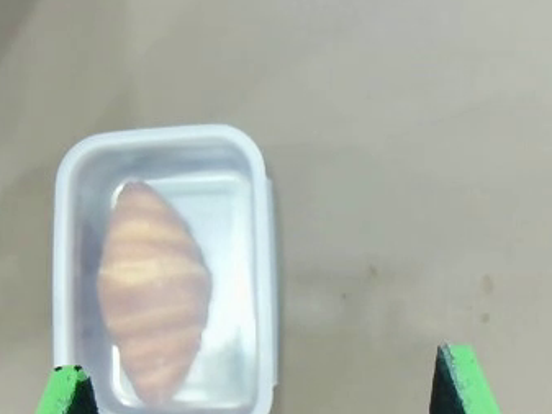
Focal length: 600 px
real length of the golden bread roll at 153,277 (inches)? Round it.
5 in.
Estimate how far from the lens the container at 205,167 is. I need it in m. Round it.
0.40 m.
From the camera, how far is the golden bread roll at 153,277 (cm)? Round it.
36 cm.
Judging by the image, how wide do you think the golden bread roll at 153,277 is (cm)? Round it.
7 cm.
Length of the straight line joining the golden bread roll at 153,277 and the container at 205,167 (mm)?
86 mm.
